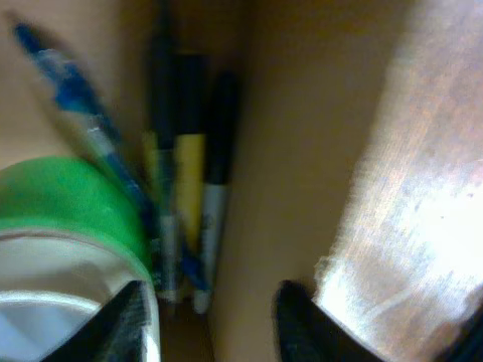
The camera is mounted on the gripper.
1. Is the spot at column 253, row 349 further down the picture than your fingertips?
Yes.
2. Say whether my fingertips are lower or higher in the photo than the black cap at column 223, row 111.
The fingertips are lower in the photo.
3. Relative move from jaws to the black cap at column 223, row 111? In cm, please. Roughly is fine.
It's 0 centimetres right, 4 centimetres up and 8 centimetres forward.
